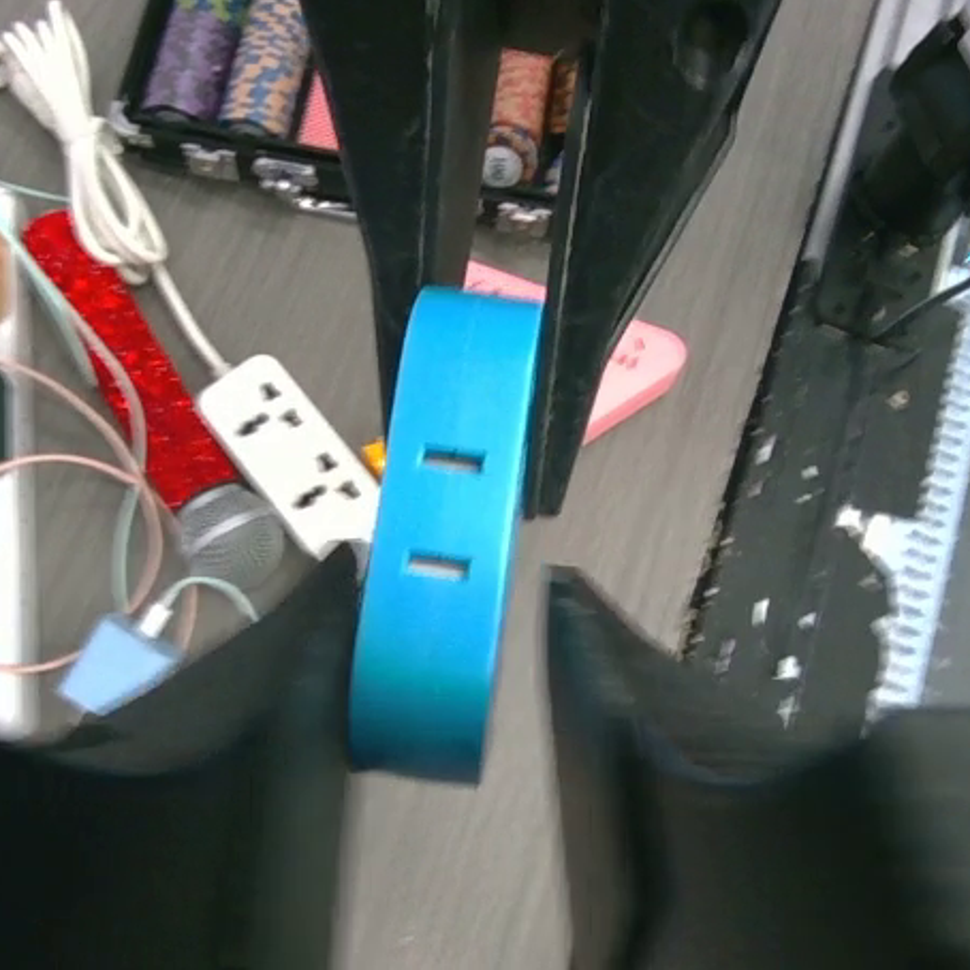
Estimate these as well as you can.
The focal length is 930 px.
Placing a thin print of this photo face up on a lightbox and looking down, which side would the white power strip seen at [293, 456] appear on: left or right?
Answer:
left
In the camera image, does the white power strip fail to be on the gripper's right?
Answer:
yes
